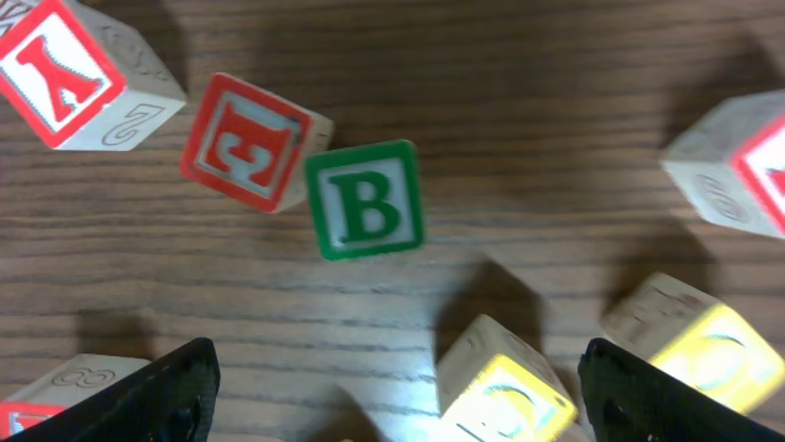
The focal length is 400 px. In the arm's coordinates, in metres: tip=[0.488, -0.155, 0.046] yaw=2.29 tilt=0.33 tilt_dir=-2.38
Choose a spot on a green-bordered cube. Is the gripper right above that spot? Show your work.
Green-bordered cube: at (363, 188)
Spot straight below the gripper: (394, 297)
Offset right in the image ≈ -0.008 m
Offset up in the image ≈ 0.041 m
Image right, in the arm's axes = (cos(yaw), sin(yaw)) = (cos(2.29), sin(2.29)) = (-0.659, 0.752)
Image up, in the arm's axes = (-sin(yaw), cos(yaw)) = (-0.752, -0.659)
Move = offset right * image right + offset up * image up = -0.008 * (-0.659, 0.752) + 0.041 * (-0.752, -0.659) = (-0.026, -0.033) m
Goal = tip + move = (0.488, -0.155) + (-0.026, -0.033) = (0.462, -0.188) m
Length of the move = sqrt((-0.026)^2 + (-0.033)^2) = 0.042 m
Lined up (within 0.02 m)? 0.042 >= 0.02, so no
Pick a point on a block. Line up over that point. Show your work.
Block: at (258, 134)
Spot straight below the gripper: (394, 297)
Offset right in the image ≈ -0.037 m
Offset up in the image ≈ 0.055 m
Image right, in the arm's axes = (cos(yaw), sin(yaw)) = (cos(2.29), sin(2.29)) = (-0.659, 0.752)
Image up, in the arm's axes = (-sin(yaw), cos(yaw)) = (-0.752, -0.659)
Move = offset right * image right + offset up * image up = -0.037 * (-0.659, 0.752) + 0.055 * (-0.752, -0.659) = (-0.017, -0.064) m
Goal = tip + move = (0.488, -0.155) + (-0.017, -0.064) = (0.471, -0.219) m
Length of the move = sqrt((-0.017)^2 + (-0.064)^2) = 0.066 m
Lined up before the move (within 0.02 m)? 0.066 >= 0.02, so no
